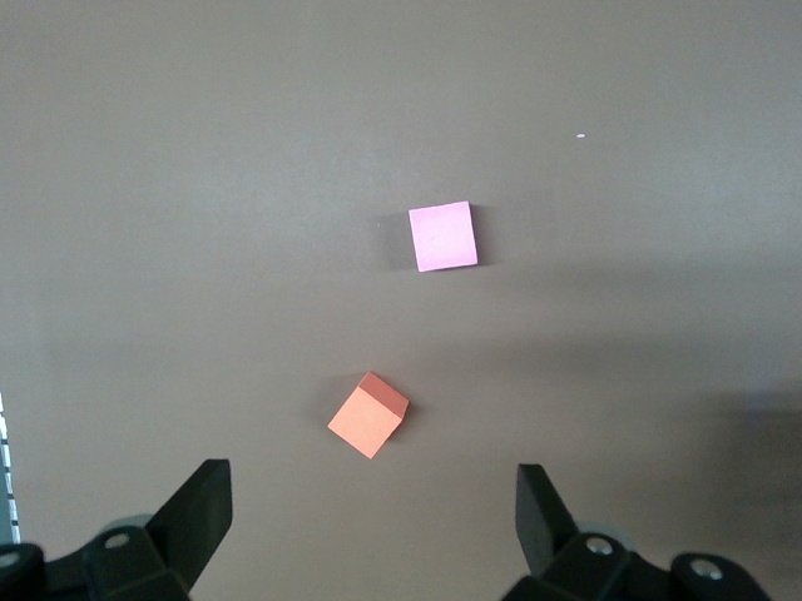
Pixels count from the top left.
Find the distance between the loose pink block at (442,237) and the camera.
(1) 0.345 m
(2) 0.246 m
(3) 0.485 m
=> (3)
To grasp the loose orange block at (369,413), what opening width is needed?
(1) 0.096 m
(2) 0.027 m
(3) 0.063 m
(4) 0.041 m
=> (3)
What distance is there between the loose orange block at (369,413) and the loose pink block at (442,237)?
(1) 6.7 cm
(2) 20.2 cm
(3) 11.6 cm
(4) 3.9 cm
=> (2)
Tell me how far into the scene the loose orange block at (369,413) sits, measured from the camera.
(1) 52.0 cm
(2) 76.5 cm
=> (1)
